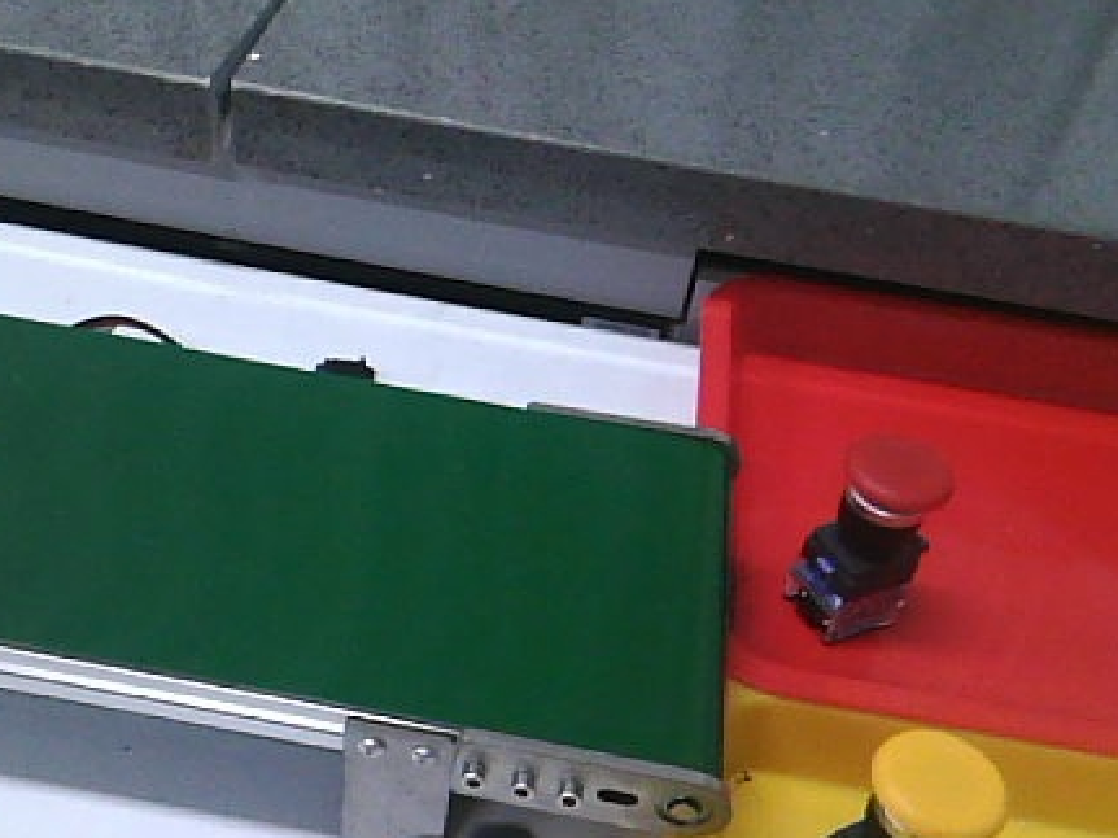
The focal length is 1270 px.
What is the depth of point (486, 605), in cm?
40.3
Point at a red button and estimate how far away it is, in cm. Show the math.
Pixel: (898, 473)
Edge pixels: (849, 477), (950, 477)
Apparent size = 950 - 849 = 101 px
True size ~ 3.4 cm
Distance from the camera = focal length * true size / apparent size = 1270 * 3.4 / 101 = 42.8 cm
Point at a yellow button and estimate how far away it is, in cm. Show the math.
Pixel: (940, 795)
Edge pixels: (875, 791), (1005, 791)
Apparent size = 1005 - 875 = 130 px
True size ~ 3.5 cm
Distance from the camera = focal length * true size / apparent size = 1270 * 3.5 / 130 = 34.2 cm
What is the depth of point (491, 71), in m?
0.59
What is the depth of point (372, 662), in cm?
38.4
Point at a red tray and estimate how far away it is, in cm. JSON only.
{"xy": [1101, 608], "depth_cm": 51.8}
